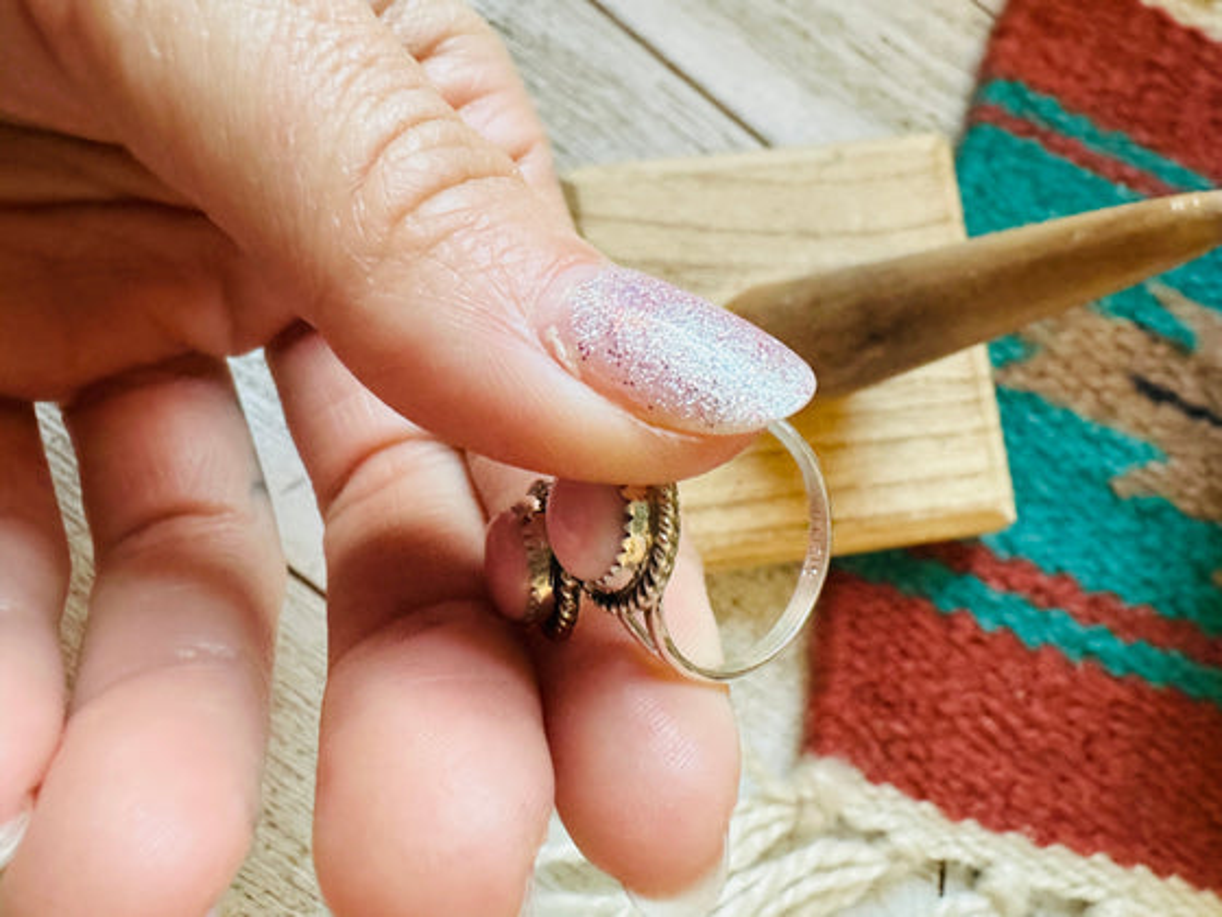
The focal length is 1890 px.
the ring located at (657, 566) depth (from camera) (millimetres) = 145
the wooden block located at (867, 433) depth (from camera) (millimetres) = 206
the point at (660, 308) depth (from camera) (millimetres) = 134
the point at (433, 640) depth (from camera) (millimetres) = 153
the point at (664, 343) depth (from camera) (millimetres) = 133
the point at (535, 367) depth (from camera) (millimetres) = 132
